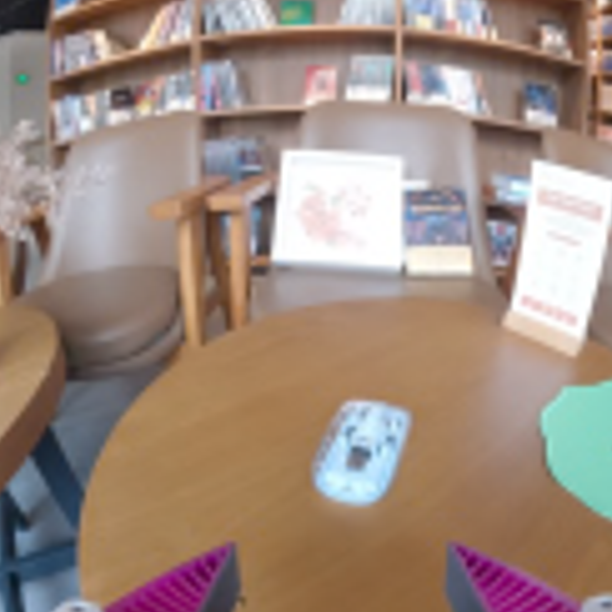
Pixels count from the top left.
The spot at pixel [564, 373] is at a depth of 16.8 inches.
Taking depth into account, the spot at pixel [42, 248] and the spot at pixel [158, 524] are 57.3 inches apart.
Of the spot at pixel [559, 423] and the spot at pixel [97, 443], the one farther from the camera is the spot at pixel [97, 443].
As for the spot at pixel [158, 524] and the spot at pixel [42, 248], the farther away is the spot at pixel [42, 248].
